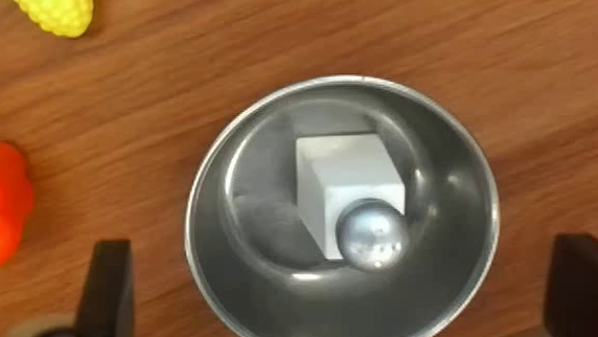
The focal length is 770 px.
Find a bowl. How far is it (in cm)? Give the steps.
Pixel: (327, 324)
Edge pixels: (185, 221), (499, 221)
Size in pixels = 499 - 185 = 314 px
Real size ≈ 12.6 cm
Depth = focal length × real size / size in pixels = 770 × 12.6 / 314 = 30.9 cm
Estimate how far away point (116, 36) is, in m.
0.328
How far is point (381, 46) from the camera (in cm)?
33.2
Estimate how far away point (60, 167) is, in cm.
34.7
